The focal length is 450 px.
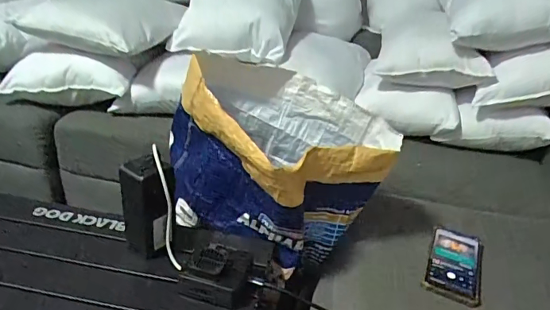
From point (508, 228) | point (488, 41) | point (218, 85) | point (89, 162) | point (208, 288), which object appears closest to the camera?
point (208, 288)

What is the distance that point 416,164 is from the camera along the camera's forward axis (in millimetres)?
1098

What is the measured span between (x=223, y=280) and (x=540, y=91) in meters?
0.848

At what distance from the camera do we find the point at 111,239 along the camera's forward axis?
2.129ft

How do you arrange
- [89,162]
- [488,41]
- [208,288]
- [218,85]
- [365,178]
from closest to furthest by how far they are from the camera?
[208,288] → [365,178] → [218,85] → [488,41] → [89,162]

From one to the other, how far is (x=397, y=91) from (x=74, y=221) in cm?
78.4

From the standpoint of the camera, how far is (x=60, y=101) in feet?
3.654

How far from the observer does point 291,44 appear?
132.9 centimetres

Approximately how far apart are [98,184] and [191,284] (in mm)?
687

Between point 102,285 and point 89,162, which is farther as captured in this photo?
point 89,162

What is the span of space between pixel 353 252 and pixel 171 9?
91.4 centimetres

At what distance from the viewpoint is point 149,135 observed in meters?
1.159

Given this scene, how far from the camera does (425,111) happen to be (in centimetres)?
116.2

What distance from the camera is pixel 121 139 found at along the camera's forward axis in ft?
3.726

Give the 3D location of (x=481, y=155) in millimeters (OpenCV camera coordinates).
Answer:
(509, 1, 1105)

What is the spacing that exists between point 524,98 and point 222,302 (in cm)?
83.7

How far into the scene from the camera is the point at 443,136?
109.8 cm

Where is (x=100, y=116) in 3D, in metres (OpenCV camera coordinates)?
(-0.431, -0.095, 1.107)

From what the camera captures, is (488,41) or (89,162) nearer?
(488,41)

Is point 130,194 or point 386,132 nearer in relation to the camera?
point 130,194

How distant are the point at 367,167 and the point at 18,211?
1.735 ft

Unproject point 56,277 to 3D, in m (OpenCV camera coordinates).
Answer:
(-0.278, 0.156, 0.571)

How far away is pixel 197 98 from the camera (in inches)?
24.85
